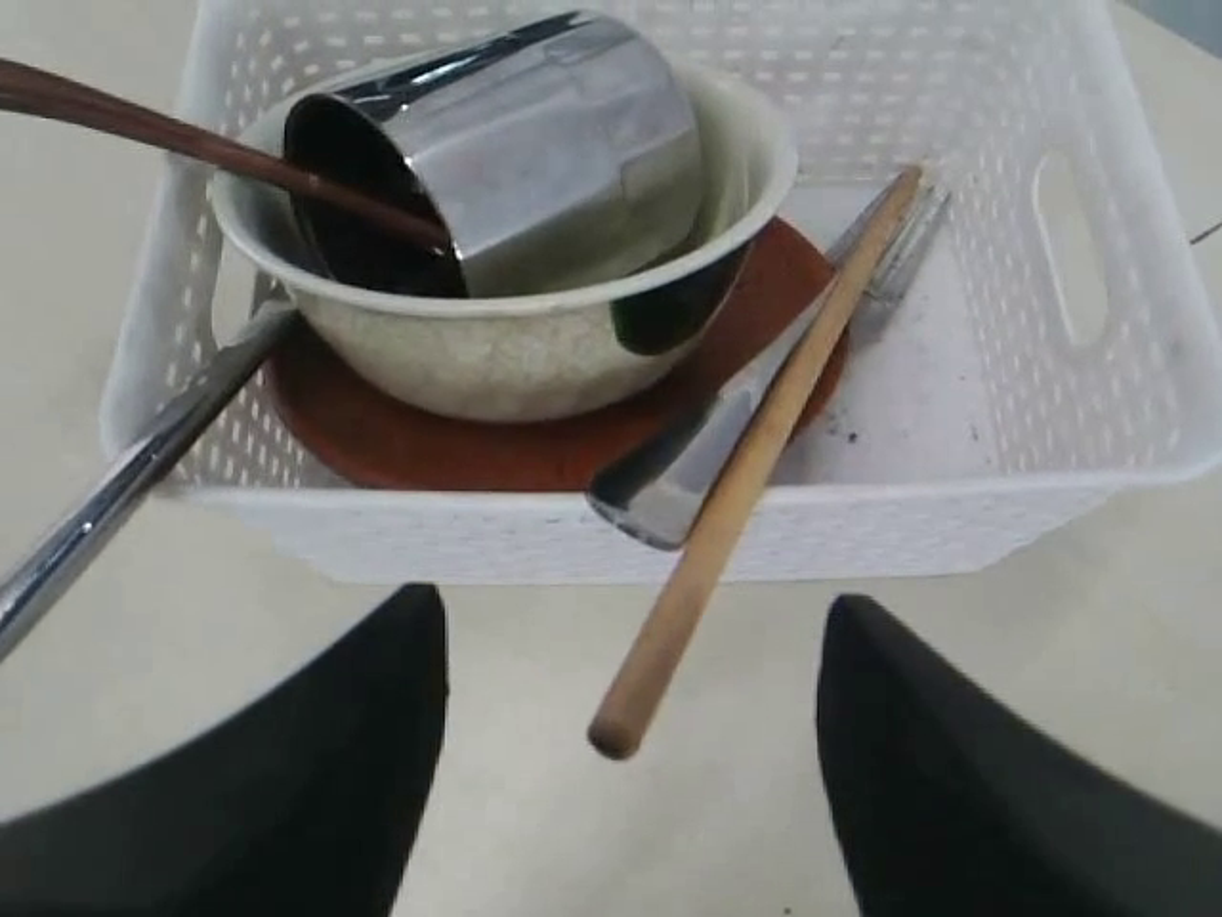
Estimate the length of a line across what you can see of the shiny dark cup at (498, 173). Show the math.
Real size ~ 9.3 cm
Opposite edges: (304, 234), (693, 113)
Size in the image = sqrt((693 - 304)**2 + (234 - 113)**2) = 407 px
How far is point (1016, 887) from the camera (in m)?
0.07
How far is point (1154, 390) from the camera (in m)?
0.20
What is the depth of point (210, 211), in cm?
21.2
